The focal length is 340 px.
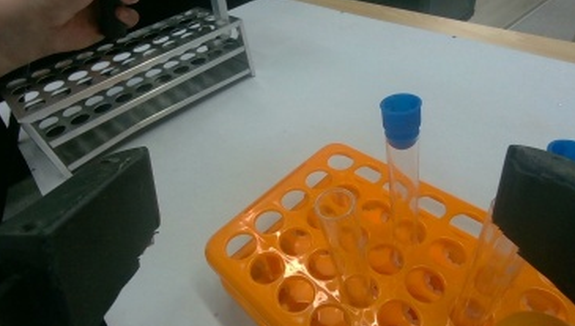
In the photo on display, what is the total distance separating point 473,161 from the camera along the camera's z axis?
28.3 cm

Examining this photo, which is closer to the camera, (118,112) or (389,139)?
(389,139)

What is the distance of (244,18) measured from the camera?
615 mm

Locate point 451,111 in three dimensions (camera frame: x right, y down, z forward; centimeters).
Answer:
(16.5, -5.2, 33.7)

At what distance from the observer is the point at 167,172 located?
1.080ft

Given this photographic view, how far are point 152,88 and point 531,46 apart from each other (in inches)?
19.11

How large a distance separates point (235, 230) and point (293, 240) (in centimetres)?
3.5

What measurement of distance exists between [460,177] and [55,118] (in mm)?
385

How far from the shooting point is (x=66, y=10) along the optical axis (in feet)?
1.068

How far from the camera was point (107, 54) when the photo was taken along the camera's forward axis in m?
0.384

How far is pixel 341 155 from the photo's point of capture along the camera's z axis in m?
0.247

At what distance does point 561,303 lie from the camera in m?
0.148

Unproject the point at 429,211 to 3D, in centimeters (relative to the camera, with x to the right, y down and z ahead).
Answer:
(8.5, 2.9, 20.1)

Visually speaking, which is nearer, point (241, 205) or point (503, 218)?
point (503, 218)

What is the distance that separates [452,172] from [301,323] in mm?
187

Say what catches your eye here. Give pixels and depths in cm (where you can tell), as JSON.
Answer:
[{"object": "blue-capped tube", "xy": [400, 129], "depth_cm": 13.7}, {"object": "metal rack", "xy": [125, 82]}]

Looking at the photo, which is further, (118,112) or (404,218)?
(118,112)

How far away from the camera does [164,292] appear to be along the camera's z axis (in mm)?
237
